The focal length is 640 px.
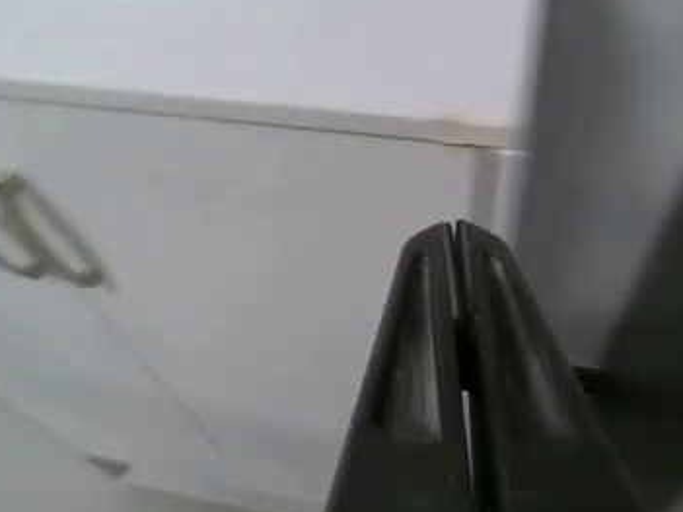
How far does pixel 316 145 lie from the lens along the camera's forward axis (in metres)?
0.303

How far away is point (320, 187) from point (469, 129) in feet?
0.283

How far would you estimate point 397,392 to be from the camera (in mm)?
94

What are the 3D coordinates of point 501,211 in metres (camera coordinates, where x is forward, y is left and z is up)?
(0.303, -0.077, 0.021)

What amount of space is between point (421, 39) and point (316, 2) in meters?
0.064

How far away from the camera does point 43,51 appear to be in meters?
0.335

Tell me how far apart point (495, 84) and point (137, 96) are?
0.542ft

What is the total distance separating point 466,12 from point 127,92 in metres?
0.170

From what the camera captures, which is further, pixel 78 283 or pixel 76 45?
pixel 78 283

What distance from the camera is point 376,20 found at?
0.327 metres

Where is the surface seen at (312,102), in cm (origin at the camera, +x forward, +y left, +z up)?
(29.3, 1.3, 6.9)

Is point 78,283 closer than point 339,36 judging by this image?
No

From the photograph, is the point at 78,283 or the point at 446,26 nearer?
the point at 446,26

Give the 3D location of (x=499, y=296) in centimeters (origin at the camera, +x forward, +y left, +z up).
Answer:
(11.1, -2.8, -0.7)

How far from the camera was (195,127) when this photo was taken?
31.5cm

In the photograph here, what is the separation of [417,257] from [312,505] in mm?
908

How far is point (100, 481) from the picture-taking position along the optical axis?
1099 mm

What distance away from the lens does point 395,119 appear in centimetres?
28.3

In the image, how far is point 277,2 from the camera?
0.344 meters

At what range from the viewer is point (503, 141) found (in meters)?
0.272
